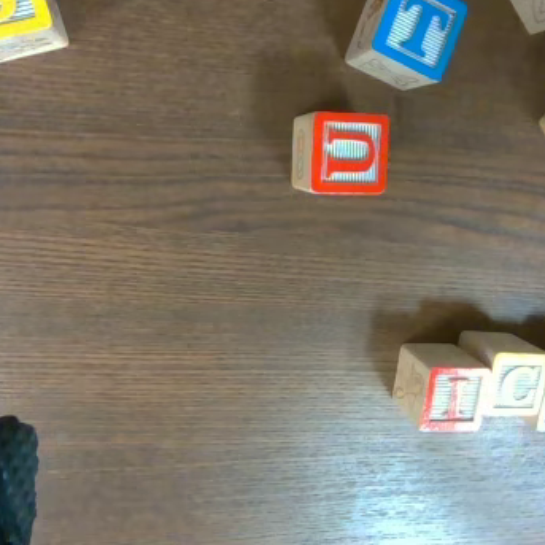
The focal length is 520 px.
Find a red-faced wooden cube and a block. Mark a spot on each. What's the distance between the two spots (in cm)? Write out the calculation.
Red-faced wooden cube: pixel (340, 140), depth ≈ 19.2 cm
Block: pixel (410, 23), depth ≈ 18.8 cm
Offset in the image plane ≈ 5.0 cm
Depth offset = 19.2 - 18.8 = 0.4 cm
Straight-line distance = √(offset in the image plane² + depth offset²) = √(5.0² + 0.4²) = 5.0 cm
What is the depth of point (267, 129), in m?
0.214
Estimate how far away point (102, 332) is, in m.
0.216
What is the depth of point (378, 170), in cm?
19.7
